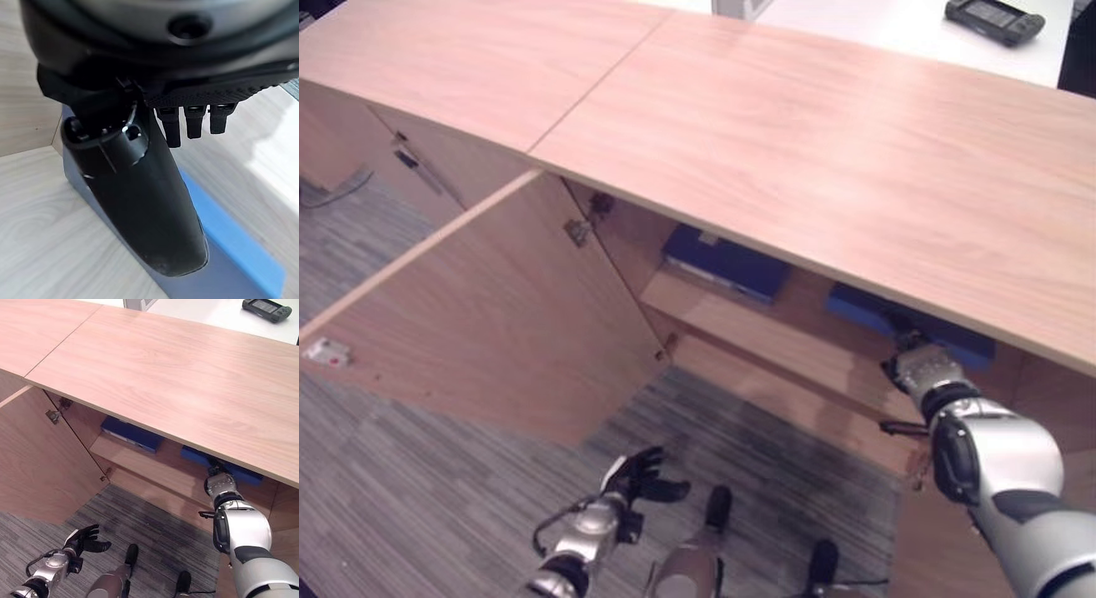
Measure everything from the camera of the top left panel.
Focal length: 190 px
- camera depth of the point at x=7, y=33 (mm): 238
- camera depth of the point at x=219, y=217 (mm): 204
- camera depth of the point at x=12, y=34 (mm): 242
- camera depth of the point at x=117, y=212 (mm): 65
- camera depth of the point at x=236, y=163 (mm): 258
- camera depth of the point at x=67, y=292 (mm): 240
